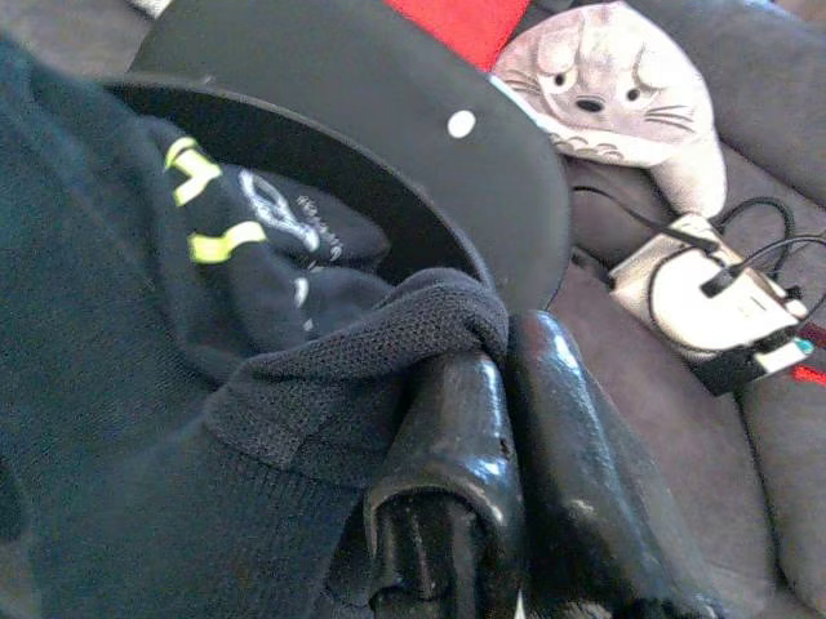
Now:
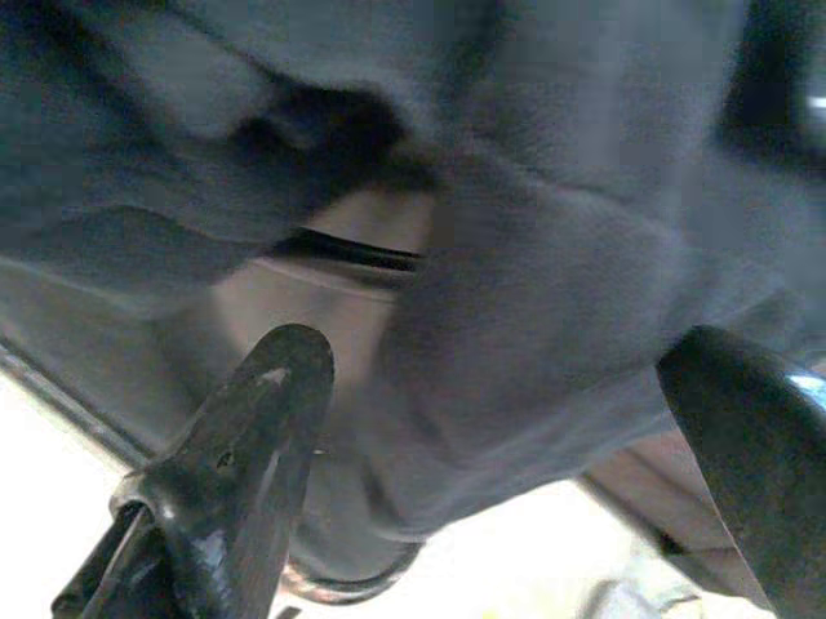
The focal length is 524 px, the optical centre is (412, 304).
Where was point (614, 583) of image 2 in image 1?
out of view
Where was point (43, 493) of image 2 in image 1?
out of view
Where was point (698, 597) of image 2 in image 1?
out of view
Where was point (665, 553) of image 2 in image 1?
out of view
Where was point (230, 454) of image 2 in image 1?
on the gripper
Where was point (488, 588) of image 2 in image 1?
out of view
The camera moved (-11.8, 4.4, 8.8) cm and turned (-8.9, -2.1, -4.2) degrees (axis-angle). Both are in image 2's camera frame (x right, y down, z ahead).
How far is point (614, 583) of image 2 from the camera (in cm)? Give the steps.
Same point in image 1: out of view, so can't triangulate
Estimated depth ≈ 86.7 cm
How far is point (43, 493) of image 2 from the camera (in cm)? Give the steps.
Same point in image 1: out of view, so can't triangulate
Estimated depth ≈ 58.6 cm
